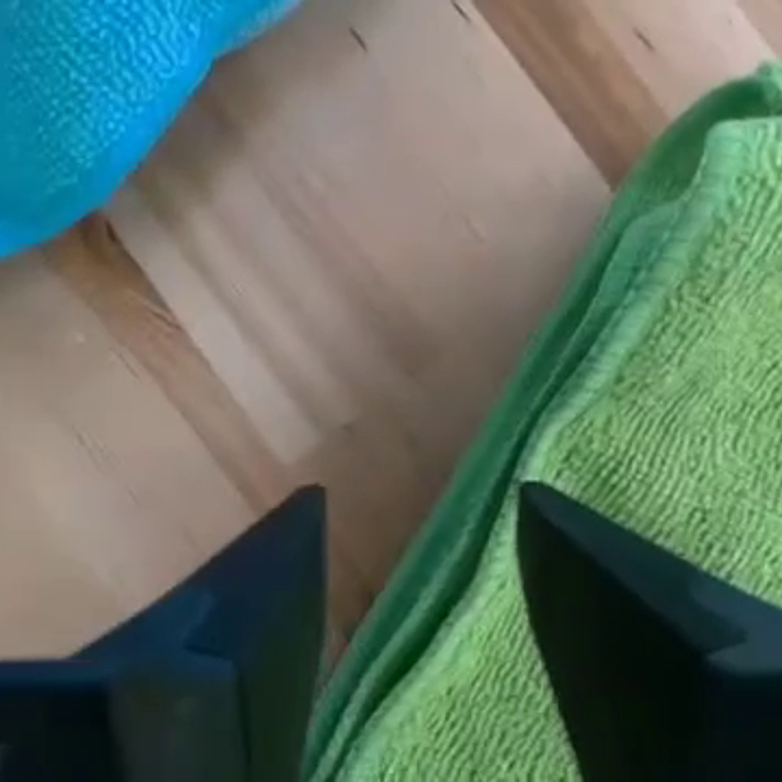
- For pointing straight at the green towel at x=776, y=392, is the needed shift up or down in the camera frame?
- up
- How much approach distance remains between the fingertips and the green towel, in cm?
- 3 centimeters
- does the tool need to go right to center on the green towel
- yes
